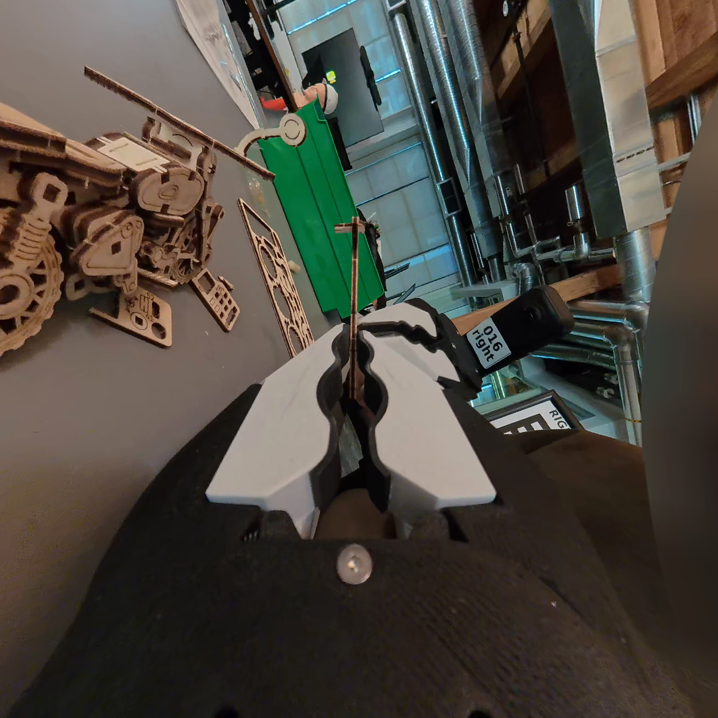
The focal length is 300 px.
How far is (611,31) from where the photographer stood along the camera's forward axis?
1873mm

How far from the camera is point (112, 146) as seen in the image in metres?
0.084

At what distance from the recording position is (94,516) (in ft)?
0.269

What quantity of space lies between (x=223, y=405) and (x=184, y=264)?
2.72 inches

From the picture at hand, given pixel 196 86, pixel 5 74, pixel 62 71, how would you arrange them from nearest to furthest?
pixel 5 74 < pixel 62 71 < pixel 196 86

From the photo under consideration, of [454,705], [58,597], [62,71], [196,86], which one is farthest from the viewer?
[196,86]

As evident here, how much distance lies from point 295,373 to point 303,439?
0.030 m

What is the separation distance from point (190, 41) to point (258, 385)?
1.301 feet

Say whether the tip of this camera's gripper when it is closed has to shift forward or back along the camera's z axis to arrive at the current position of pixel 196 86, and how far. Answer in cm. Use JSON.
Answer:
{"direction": "forward", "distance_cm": 11.6}

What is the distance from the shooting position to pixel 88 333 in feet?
0.318

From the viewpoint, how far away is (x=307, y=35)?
497.6 centimetres

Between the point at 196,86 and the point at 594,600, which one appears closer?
the point at 594,600

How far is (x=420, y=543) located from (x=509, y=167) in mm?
5147

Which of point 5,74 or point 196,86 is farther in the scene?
point 196,86

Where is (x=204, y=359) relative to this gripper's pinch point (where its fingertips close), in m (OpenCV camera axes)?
(-0.077, 0.015, -0.002)

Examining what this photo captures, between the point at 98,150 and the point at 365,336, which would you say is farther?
the point at 365,336

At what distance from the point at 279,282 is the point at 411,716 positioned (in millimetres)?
307

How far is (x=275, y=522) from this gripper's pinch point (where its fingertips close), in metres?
0.106

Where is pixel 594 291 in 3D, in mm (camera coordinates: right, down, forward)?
(2108, -603, 2693)

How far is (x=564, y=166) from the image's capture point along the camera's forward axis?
3122 mm

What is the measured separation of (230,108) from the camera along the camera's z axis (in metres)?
0.358

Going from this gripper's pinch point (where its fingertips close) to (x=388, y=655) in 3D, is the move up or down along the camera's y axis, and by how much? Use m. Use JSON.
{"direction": "down", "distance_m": 0.055}

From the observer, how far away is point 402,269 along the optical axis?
308.2cm

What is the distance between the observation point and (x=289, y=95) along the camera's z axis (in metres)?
2.331

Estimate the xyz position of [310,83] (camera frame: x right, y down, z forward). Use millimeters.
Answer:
(-452, -2553, 2792)

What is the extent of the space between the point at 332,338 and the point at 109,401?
76 millimetres

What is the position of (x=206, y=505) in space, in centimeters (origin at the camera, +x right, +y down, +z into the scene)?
(-3.2, 3.1, 6.3)
